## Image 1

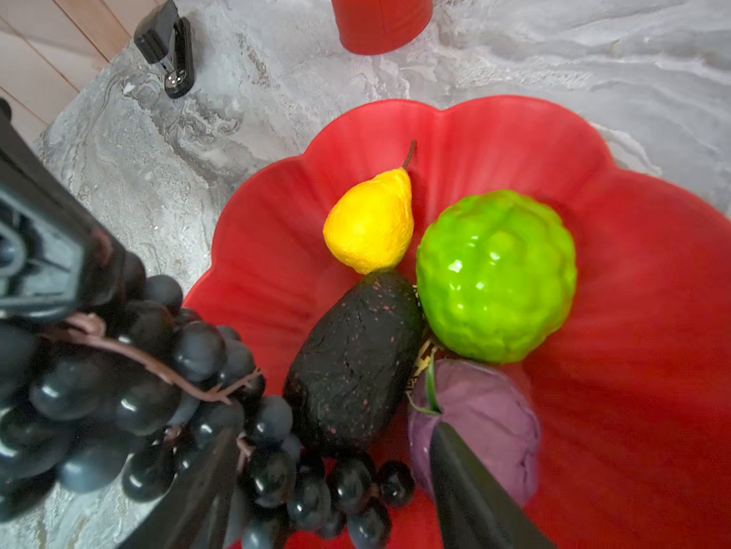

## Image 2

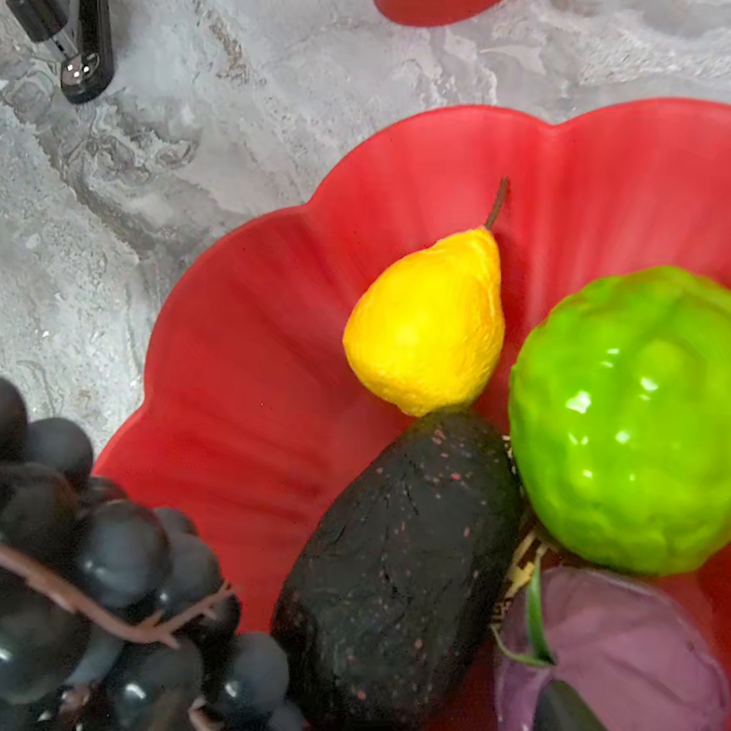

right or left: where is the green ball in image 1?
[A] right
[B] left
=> [A] right
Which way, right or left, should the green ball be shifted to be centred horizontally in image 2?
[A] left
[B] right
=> [A] left
